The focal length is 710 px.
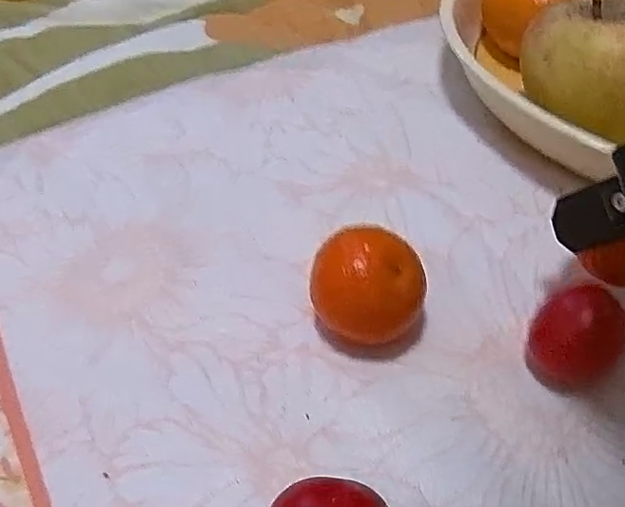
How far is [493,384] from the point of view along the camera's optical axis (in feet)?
0.722

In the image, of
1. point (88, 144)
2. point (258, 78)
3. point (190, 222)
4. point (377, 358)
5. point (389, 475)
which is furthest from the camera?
point (258, 78)

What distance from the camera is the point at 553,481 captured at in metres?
0.196

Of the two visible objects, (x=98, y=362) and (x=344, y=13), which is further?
(x=344, y=13)

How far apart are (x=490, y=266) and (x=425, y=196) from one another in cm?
4.1

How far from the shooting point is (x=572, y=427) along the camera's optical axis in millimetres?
209

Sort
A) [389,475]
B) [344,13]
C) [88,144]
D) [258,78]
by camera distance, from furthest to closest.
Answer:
[344,13]
[258,78]
[88,144]
[389,475]

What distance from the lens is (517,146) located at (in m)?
0.300

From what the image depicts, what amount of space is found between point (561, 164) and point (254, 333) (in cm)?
14.3

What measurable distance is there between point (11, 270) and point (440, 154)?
0.179 metres

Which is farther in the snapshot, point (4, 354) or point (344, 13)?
point (344, 13)

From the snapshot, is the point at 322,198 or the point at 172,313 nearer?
the point at 172,313

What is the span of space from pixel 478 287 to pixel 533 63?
0.316ft

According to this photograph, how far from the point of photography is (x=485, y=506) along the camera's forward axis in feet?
0.629

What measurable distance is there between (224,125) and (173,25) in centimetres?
45.0

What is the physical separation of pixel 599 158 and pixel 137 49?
0.531m

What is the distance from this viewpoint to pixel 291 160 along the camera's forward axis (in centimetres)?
29.4

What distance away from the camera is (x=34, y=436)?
8.25 inches

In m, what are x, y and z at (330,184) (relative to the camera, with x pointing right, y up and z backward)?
(0.007, 0.028, -0.283)

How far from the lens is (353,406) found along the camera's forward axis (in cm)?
21.6

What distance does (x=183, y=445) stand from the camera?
20.7 centimetres

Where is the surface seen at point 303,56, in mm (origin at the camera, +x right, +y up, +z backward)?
(-5, 100, -352)

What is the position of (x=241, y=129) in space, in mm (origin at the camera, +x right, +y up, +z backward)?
(-31, 55, -308)
